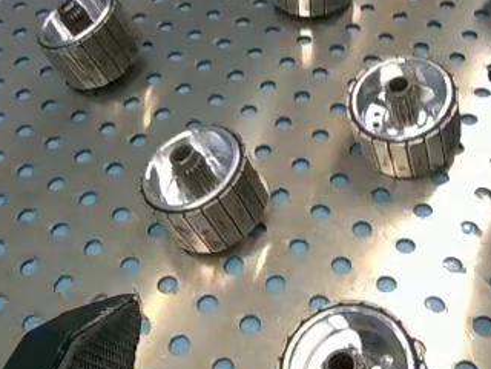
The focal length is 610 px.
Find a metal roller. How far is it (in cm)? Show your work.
Position in the image: (206, 191)
Endpoints: (163, 221), (247, 157)
Apparent size = sqrt((247 - 163)^2 + (221 - 157)^2) = 106 px
Actual size ≈ 3.2 cm
Distance = focal length * actual size / apparent size = 610 * 3.2 / 106 = 18.4 cm
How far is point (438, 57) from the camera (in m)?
0.240
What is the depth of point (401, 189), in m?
0.206
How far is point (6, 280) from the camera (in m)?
0.202
